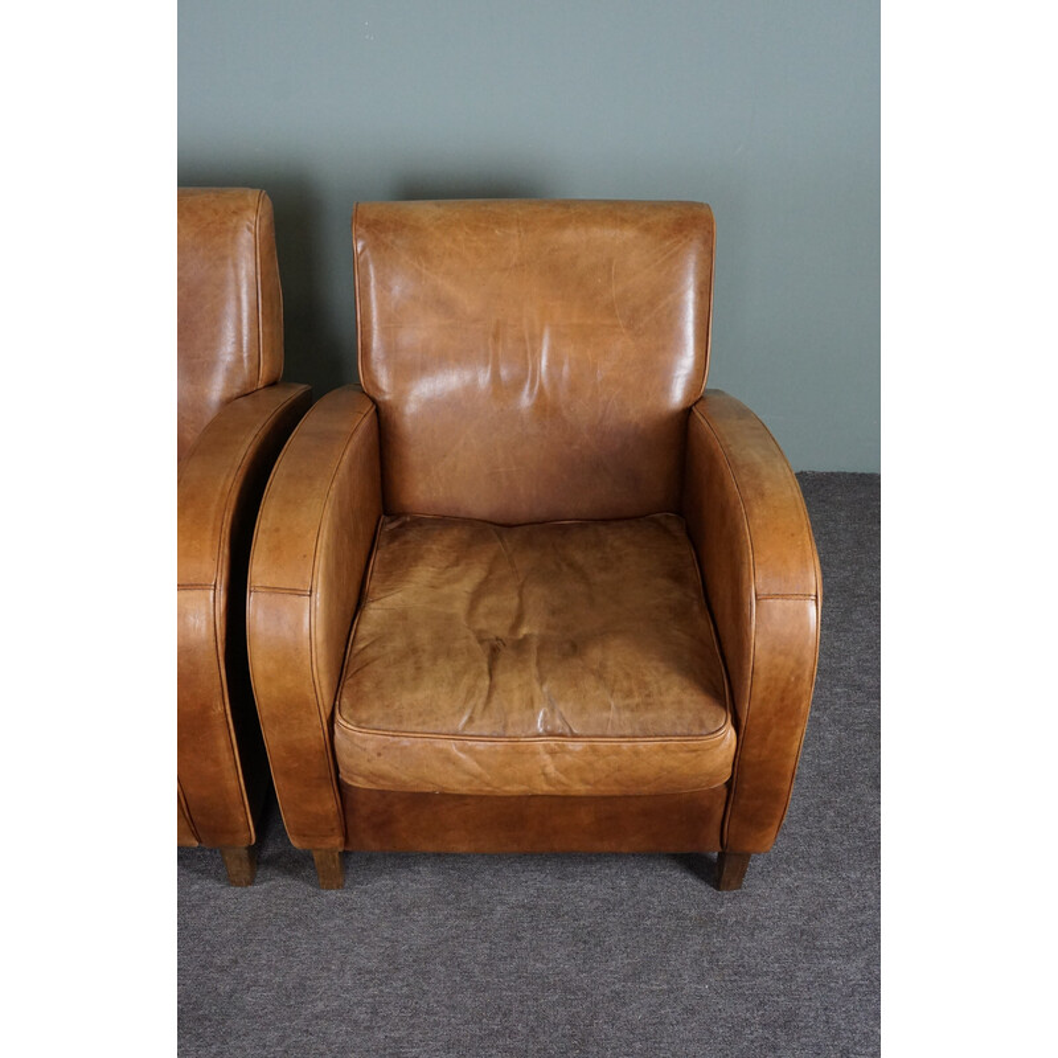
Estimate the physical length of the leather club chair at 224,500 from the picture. close to 0.95 meters
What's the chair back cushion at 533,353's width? Probably around 0.53 meters.
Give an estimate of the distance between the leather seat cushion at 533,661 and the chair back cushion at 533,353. Roughly 0.54 meters.
